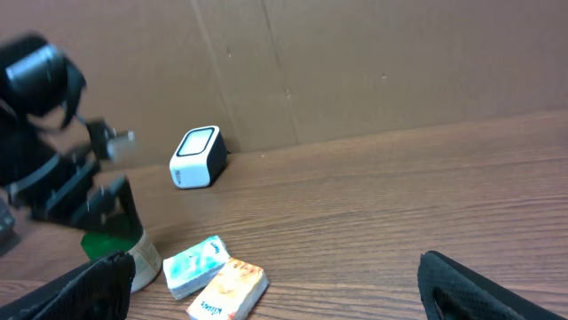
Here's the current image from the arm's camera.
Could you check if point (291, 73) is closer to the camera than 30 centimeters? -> No
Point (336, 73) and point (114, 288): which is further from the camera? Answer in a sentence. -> The more distant is point (336, 73).
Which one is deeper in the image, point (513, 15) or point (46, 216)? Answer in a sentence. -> Point (513, 15) is more distant.
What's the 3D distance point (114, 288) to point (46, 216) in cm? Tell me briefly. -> Straight line: 25.9 centimeters.
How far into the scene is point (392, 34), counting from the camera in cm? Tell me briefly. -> 51.7 centimeters or so.
